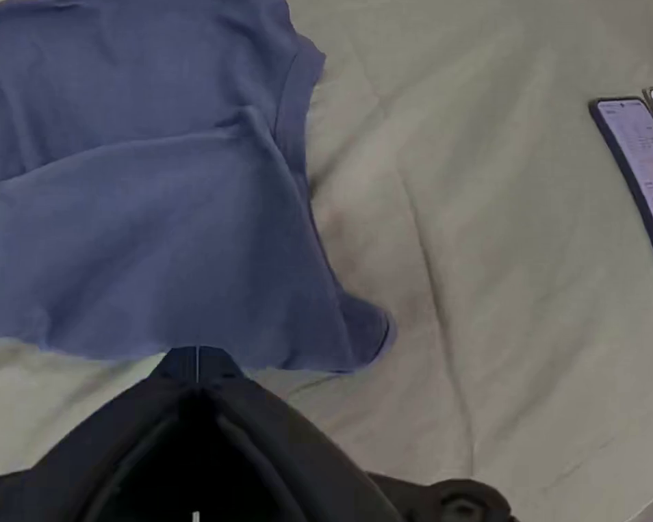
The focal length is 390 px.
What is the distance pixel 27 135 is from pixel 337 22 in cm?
25.4

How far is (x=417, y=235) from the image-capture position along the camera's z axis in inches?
8.27

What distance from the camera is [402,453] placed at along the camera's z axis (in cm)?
17.0

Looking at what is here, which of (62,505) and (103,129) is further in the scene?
(103,129)

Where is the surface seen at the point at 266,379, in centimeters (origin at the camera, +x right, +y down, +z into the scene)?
(-2.5, 5.5, 17.6)

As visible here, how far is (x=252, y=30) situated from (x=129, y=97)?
0.102 m

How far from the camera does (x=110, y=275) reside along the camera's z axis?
6.98 inches

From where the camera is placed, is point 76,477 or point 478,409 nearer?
point 76,477

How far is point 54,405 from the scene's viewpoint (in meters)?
0.156

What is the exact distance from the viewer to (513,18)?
29.3cm

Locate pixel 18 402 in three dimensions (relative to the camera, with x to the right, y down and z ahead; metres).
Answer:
(-0.149, 0.084, 0.152)

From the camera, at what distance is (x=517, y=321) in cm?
19.8

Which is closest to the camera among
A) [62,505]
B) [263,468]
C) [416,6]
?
[62,505]

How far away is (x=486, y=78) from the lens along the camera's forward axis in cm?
26.0

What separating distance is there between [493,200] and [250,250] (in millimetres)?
145

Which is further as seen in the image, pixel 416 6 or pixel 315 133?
pixel 416 6

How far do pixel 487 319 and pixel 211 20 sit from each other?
0.269 metres

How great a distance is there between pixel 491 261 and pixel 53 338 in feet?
0.768

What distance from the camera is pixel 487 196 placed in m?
0.223

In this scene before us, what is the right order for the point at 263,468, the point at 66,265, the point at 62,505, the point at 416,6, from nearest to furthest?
the point at 62,505 → the point at 263,468 → the point at 66,265 → the point at 416,6

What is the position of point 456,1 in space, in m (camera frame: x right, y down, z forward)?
(0.136, -0.220, 0.296)

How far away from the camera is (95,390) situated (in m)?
0.162

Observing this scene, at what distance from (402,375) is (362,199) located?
0.094 meters
